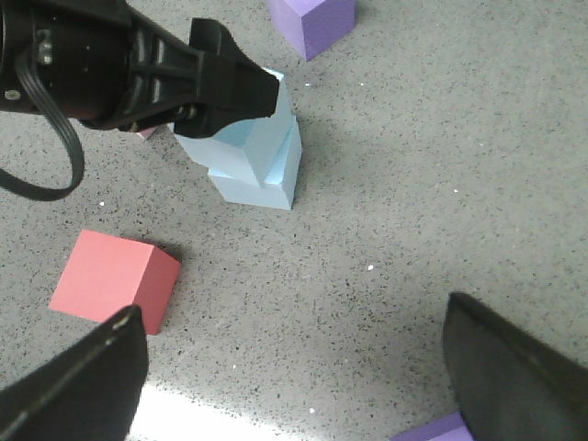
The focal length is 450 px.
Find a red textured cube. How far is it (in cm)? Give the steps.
Pixel: (113, 273)
Opposite edges: (65, 267), (169, 295)
Apparent span = √((169 - 65)² + (295 - 267)²) = 108 px
Actual span ≈ 8.0 cm
Distance from the camera = focal length · actual span / apparent span = 450 · 8.0 / 108 = 33.3 cm
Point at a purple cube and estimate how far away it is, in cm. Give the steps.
Pixel: (310, 23)
Opposite edges: (278, 30), (351, 30)
Apparent span = 351 - 278 = 73 px
Actual span ≈ 7.2 cm
Distance from the camera = focal length · actual span / apparent span = 450 · 7.2 / 73 = 44.4 cm
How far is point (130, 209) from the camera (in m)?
0.412
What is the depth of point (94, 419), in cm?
8.8
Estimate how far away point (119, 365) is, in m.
0.099
